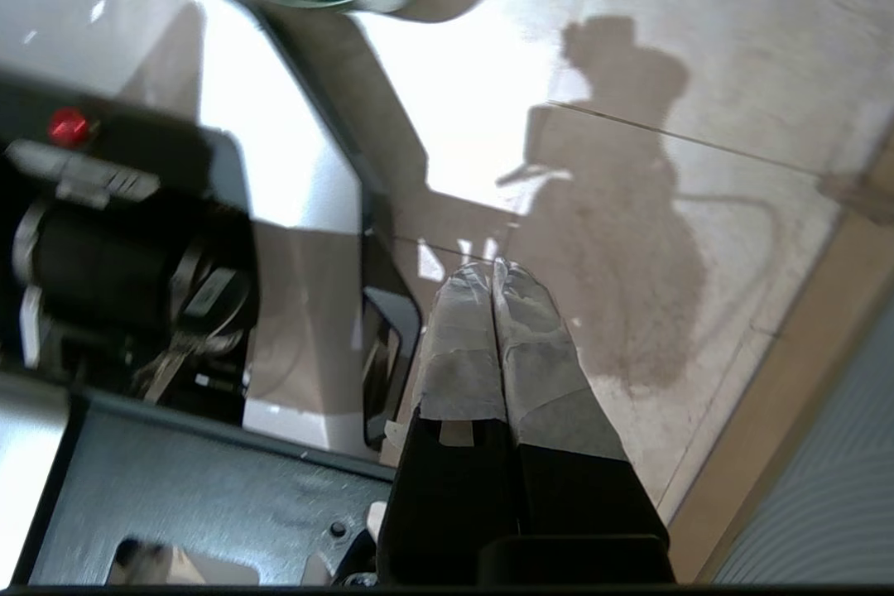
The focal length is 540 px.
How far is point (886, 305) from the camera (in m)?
0.560
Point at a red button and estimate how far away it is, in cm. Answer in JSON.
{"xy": [69, 125], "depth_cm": 40.5}
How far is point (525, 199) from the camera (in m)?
0.664
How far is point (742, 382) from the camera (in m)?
0.727
